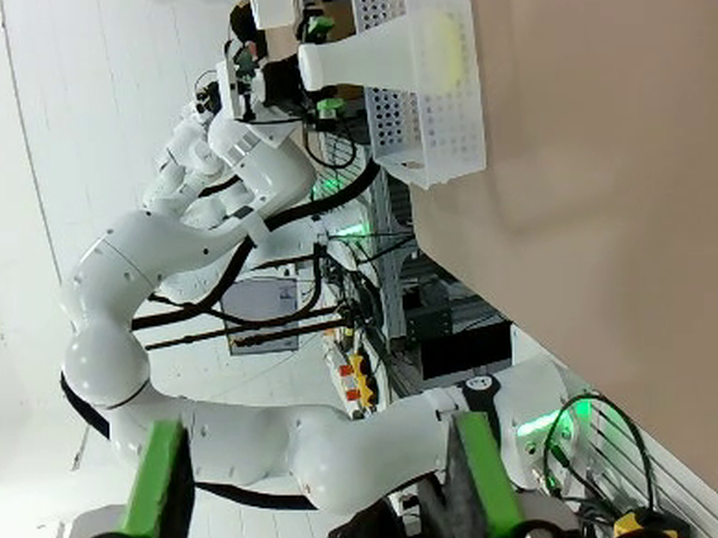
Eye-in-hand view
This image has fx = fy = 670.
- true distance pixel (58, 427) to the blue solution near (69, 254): blue solution not visible
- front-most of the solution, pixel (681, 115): pixel (681, 115)
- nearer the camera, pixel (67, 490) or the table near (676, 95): the table near (676, 95)
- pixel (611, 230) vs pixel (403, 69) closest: pixel (611, 230)
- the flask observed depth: 70.7 centimetres
